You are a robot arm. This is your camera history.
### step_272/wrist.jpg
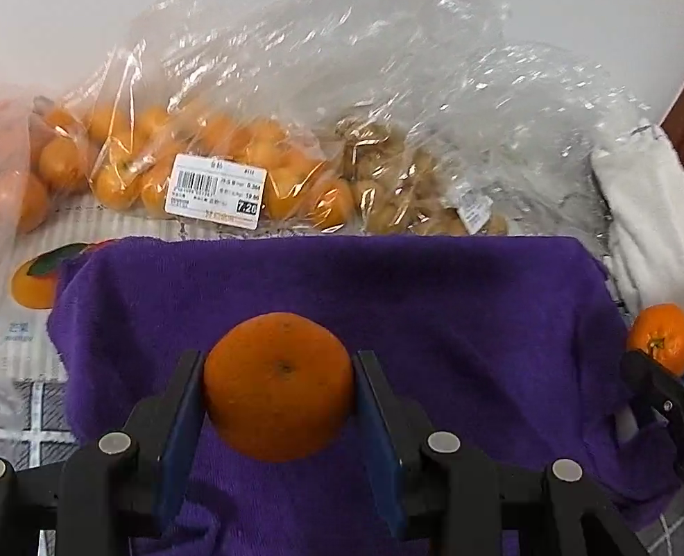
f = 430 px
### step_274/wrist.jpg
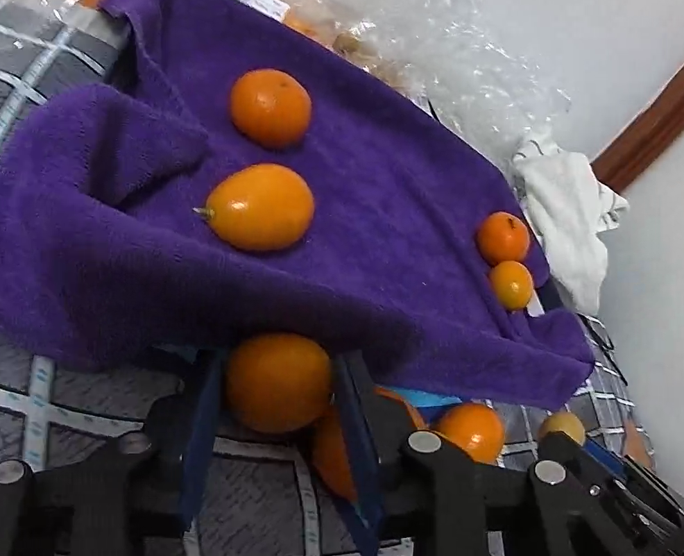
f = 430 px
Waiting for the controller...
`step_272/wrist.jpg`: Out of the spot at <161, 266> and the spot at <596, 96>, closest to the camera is the spot at <161, 266>.
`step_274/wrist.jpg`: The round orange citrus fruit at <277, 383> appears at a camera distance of one hundred fourteen millimetres.
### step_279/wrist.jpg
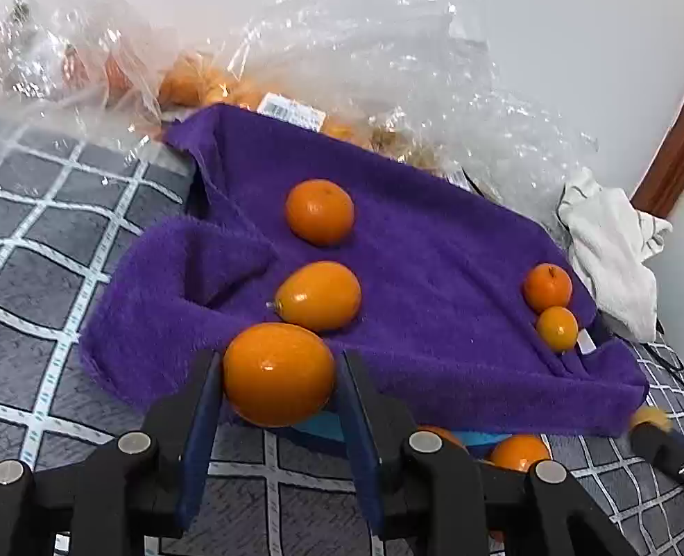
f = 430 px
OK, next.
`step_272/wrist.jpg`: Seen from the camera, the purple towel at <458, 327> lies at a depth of two hundred fifty-seven millimetres.
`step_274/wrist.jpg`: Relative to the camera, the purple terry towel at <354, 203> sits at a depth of two hundred thirty-one millimetres.
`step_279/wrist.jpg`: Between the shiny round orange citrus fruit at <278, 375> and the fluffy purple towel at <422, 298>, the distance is one hundred seventy-six millimetres.
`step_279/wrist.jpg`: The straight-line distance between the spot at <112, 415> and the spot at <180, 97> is three hundred eleven millimetres.
